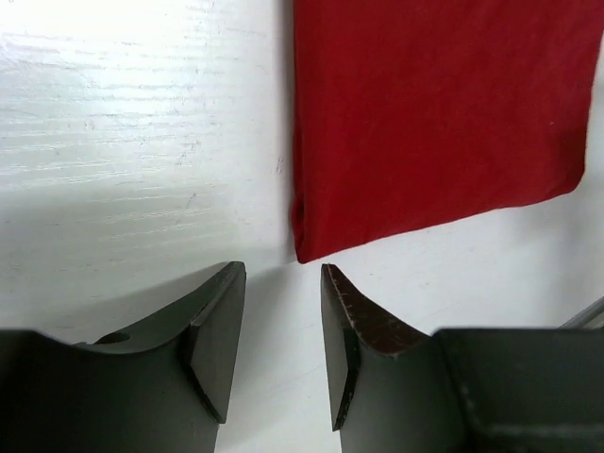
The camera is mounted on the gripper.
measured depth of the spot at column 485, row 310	29.3 cm
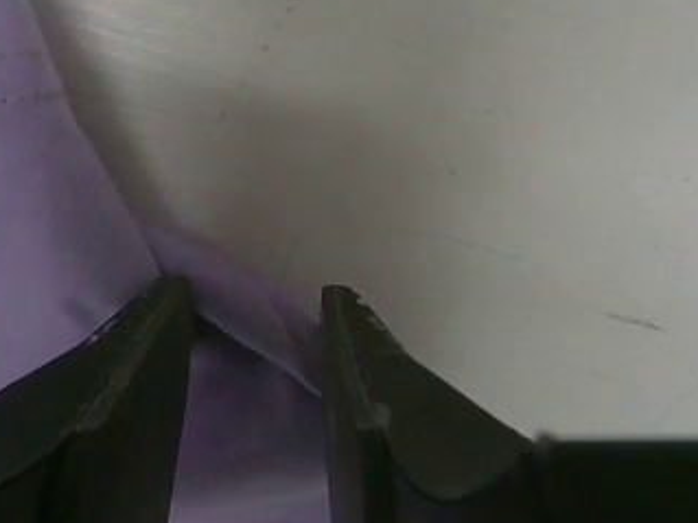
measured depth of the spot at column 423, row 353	17.7 cm
